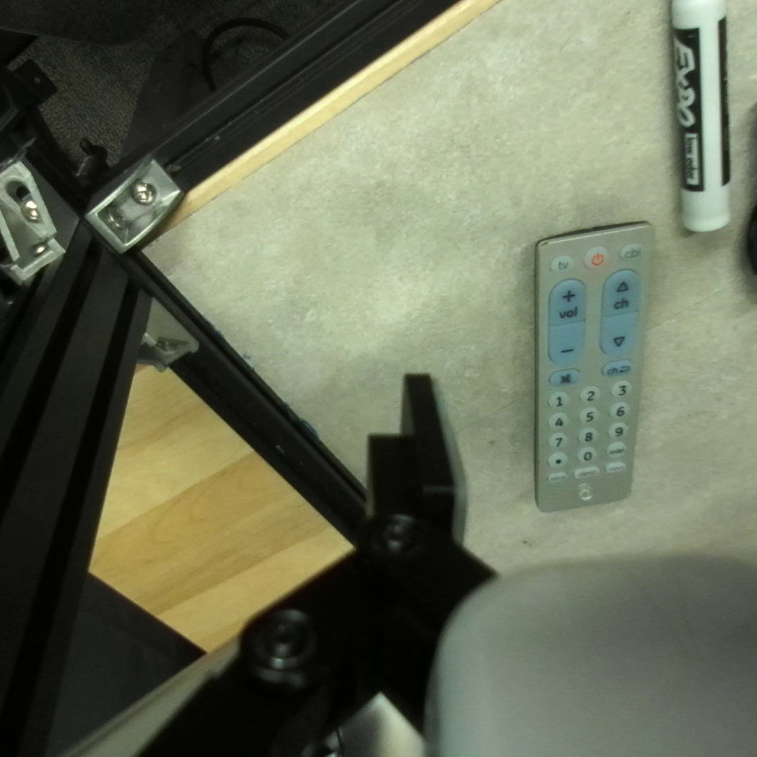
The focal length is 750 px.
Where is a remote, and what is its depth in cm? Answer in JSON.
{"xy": [592, 263], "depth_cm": 30.8}
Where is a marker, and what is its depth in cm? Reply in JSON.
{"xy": [690, 35], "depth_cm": 26.4}
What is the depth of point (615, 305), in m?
0.32
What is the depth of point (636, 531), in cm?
44.5
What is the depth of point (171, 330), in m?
0.30
